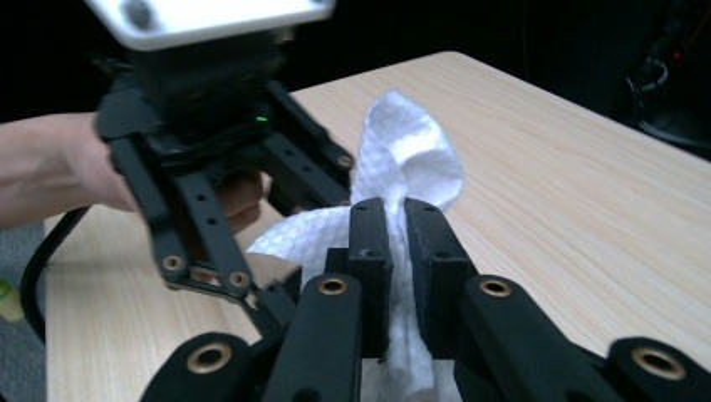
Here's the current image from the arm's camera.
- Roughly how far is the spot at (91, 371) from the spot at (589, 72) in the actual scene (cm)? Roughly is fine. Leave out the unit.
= 163
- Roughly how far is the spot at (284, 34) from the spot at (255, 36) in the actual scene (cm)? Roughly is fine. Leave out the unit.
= 1
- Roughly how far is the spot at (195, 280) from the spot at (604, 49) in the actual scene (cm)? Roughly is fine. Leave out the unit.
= 160
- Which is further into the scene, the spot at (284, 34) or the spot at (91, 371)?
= spot at (91, 371)
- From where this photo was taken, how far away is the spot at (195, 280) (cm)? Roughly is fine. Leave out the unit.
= 13
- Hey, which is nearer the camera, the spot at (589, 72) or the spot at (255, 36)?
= spot at (255, 36)
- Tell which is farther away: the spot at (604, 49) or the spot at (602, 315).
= spot at (604, 49)
